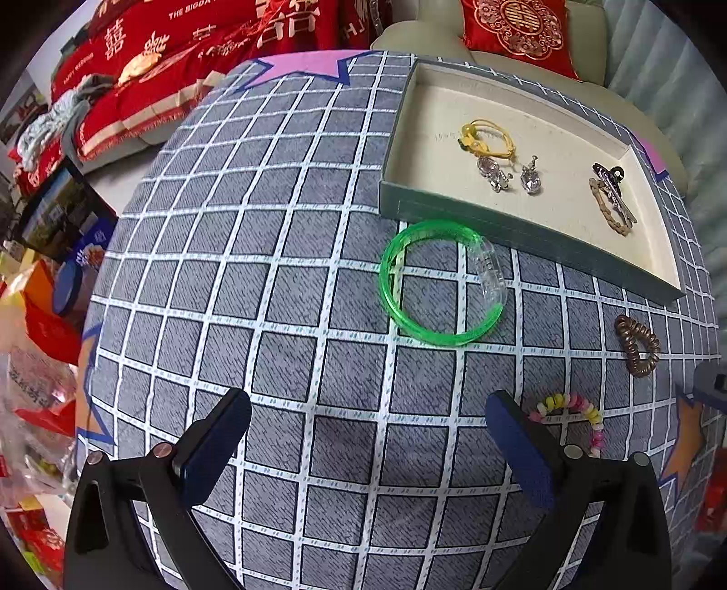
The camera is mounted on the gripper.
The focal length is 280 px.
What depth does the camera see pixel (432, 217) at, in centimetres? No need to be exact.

16 cm.

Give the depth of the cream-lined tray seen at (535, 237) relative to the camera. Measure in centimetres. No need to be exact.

15 cm.

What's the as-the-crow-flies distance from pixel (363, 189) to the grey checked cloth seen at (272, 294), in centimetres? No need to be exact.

10 cm.

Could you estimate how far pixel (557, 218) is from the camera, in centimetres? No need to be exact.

18 cm.

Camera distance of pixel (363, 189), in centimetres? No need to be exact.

19 cm.

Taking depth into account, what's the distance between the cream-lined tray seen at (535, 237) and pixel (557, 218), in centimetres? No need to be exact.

6 cm.

